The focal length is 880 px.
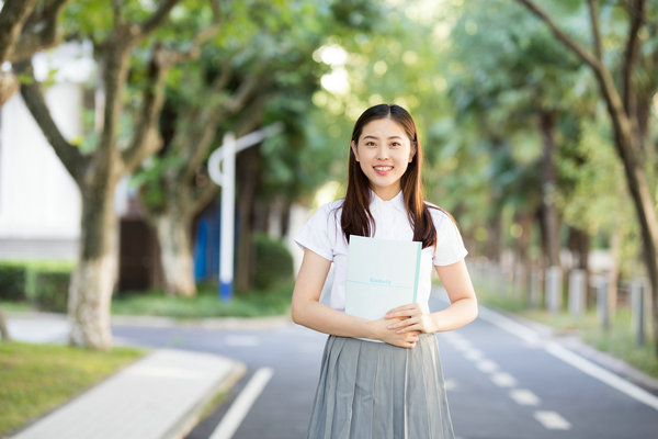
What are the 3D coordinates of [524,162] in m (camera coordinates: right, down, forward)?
(6.11, -1.76, 27.56)

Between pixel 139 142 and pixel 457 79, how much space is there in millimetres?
13550

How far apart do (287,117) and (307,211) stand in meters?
28.3

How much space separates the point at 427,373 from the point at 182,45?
16030 mm

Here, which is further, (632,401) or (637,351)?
(637,351)

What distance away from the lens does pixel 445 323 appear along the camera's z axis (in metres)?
3.09

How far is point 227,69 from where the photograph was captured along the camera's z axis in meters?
22.1

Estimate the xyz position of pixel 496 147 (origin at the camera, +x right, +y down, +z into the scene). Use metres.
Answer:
(5.70, -2.45, 30.09)

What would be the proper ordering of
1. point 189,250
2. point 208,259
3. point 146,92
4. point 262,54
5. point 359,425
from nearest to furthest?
point 359,425 → point 146,92 → point 262,54 → point 189,250 → point 208,259

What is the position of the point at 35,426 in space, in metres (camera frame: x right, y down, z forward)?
(-2.39, 1.69, 7.20)

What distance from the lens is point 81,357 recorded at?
11258 mm

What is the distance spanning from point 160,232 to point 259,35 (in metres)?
6.78

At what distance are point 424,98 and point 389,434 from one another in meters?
38.5

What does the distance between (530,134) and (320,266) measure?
967 inches

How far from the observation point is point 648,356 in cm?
1263

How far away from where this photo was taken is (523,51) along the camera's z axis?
70.9 ft

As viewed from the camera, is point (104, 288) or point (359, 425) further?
point (104, 288)

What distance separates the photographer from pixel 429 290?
3176 mm

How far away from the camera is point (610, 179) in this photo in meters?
20.1

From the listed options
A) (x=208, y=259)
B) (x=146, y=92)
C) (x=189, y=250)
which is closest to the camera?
(x=146, y=92)

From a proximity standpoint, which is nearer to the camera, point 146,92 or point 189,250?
point 146,92

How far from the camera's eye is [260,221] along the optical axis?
37344mm

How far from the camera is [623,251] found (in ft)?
71.4
